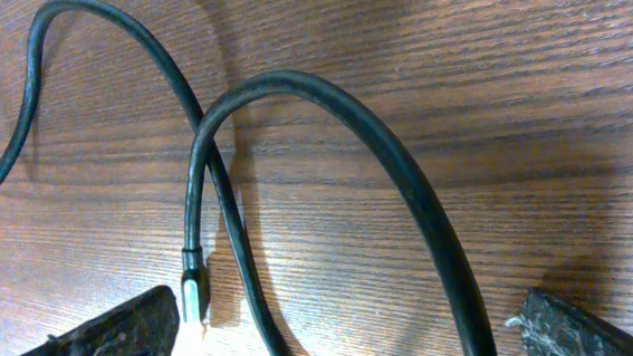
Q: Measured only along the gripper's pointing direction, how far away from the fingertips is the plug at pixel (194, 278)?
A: About 4.6 centimetres
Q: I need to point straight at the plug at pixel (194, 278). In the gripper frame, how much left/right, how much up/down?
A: Left 6.6 centimetres and down 2.7 centimetres
